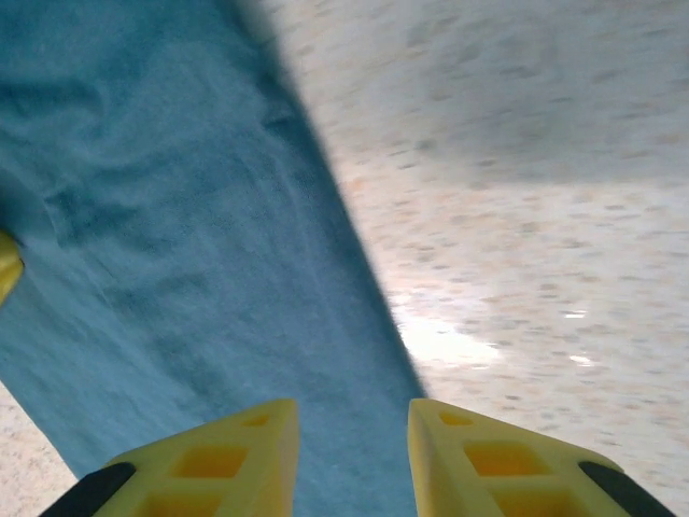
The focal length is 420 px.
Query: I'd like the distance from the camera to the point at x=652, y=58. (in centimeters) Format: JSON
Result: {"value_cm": 11.0}
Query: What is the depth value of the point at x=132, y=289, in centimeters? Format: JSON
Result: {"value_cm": 18.3}
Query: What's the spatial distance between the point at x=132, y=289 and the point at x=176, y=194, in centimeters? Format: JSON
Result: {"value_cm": 5.1}
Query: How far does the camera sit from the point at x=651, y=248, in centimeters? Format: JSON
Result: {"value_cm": 12.7}
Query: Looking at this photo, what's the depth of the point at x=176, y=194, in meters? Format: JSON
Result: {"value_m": 0.162}
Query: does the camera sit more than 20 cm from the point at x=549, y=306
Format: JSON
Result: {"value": false}
